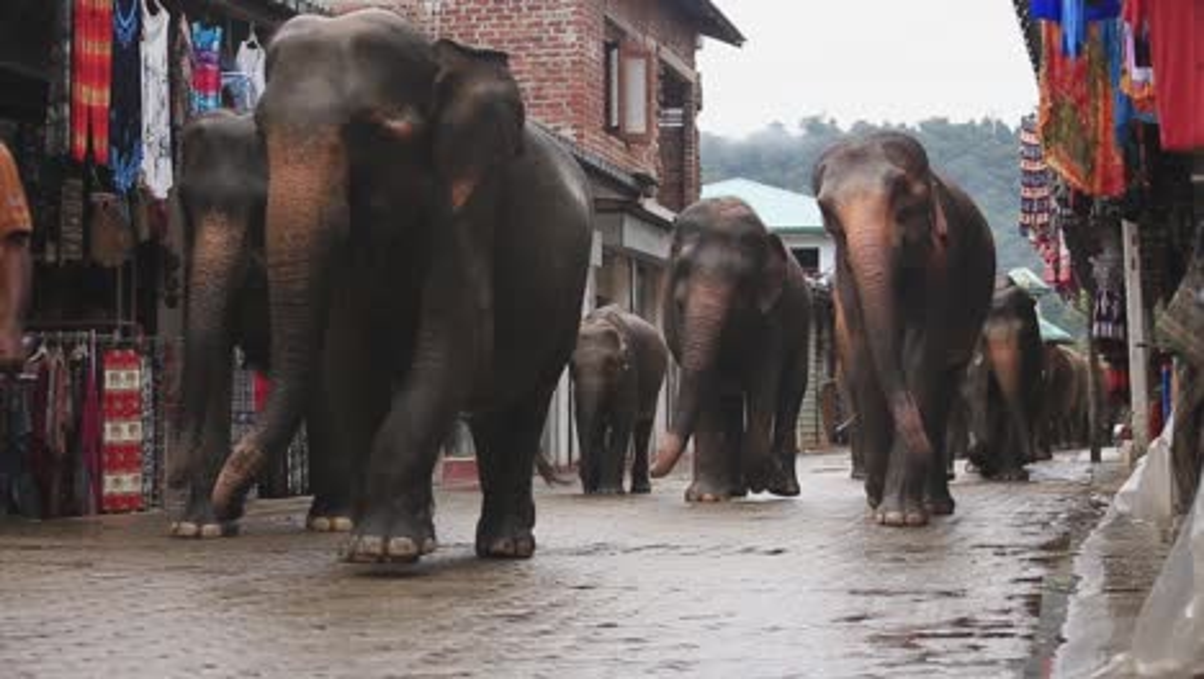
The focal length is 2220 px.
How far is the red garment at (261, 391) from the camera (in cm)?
1654.7
